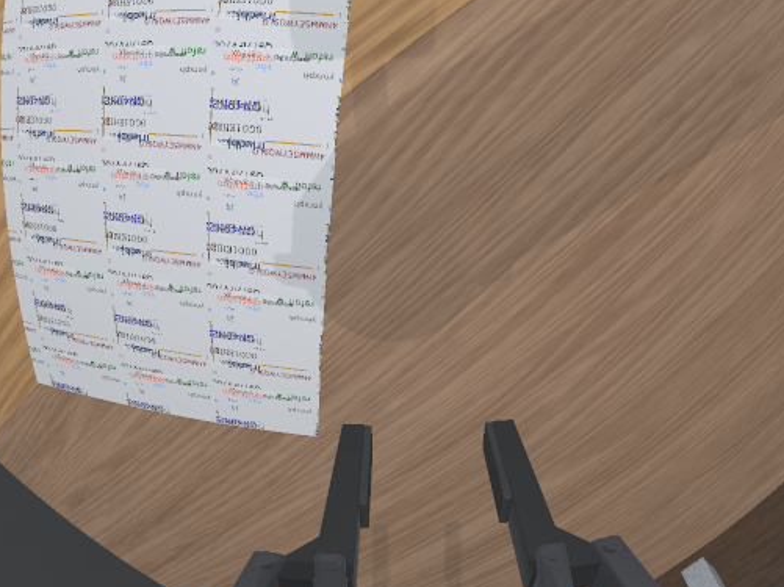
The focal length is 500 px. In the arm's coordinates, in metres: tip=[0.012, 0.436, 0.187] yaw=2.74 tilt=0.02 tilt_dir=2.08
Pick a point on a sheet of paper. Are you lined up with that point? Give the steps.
Sheet of paper: at (177, 157)
Spot straight below the gripper: (410, 288)
Error right in the picture ≈ -0.120 m
Error up in the picture ≈ 0.076 m
Picture right, in the arm's axes = (cos(yaw), sin(yaw)) = (cos(2.74), sin(2.74)) = (-0.920, 0.391)
Picture up, in the arm's axes = (-sin(yaw), cos(yaw)) = (-0.391, -0.920)
Move = error right · picture right + error up · picture up = -0.120 · (-0.920, 0.391) + 0.076 · (-0.391, -0.920) = (0.081, -0.117) m
New position = tip + move = (0.012, 0.436) + (0.081, -0.117) = (0.093, 0.319) m
Length of the move = √(0.081² + (-0.117)²) = 0.142 m
Lined up (within 0.02 m)? 0.142 ≥ 0.02, so no
